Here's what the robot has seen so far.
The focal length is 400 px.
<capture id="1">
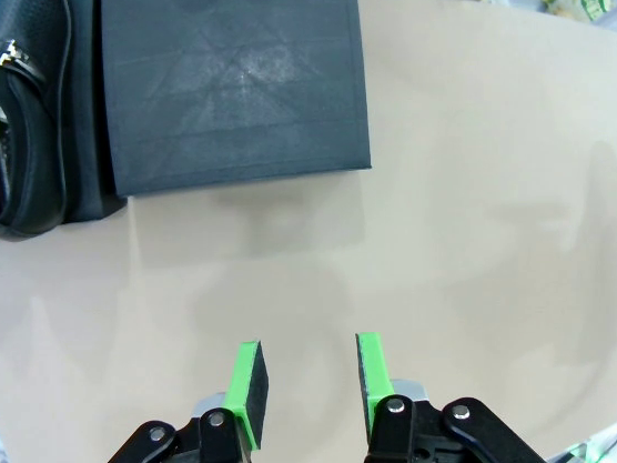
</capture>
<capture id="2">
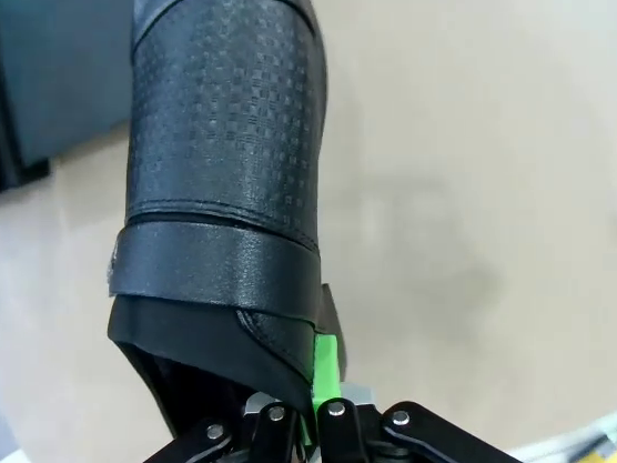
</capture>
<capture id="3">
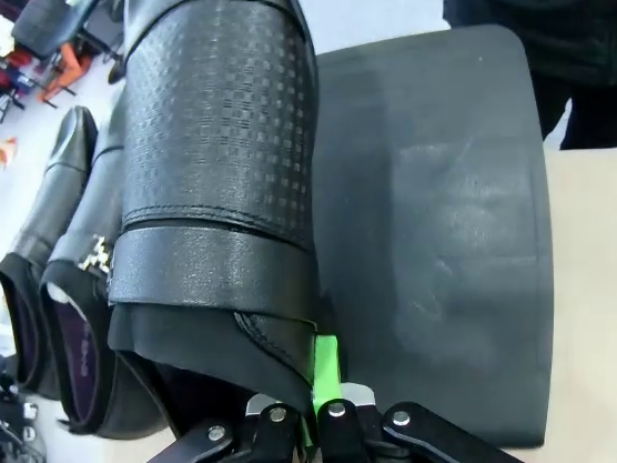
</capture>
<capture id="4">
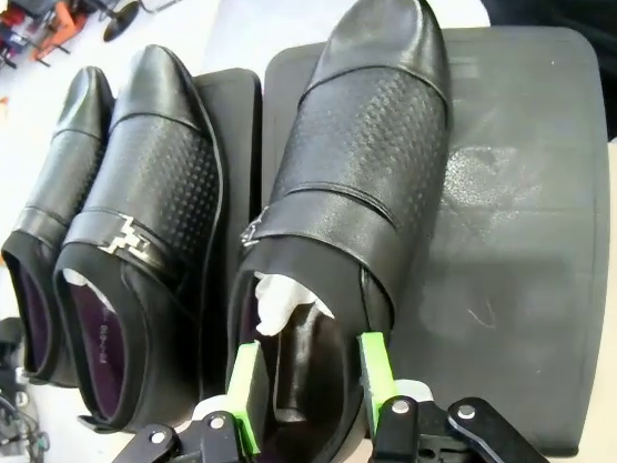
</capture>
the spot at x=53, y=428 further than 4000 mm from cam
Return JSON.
{"result": false}
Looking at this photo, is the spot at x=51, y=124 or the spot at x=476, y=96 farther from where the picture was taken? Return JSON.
{"result": "spot at x=51, y=124"}
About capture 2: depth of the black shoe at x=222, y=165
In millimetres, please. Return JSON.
{"result_mm": 104}
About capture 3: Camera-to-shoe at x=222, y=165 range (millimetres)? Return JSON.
{"result_mm": 109}
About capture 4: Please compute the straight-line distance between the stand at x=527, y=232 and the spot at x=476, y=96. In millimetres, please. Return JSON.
{"result_mm": 81}
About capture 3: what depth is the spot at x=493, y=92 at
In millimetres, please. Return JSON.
{"result_mm": 208}
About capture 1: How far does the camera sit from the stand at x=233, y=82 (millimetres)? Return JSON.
{"result_mm": 301}
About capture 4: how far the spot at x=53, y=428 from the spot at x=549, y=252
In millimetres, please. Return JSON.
{"result_mm": 2445}
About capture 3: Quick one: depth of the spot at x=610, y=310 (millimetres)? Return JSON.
{"result_mm": 233}
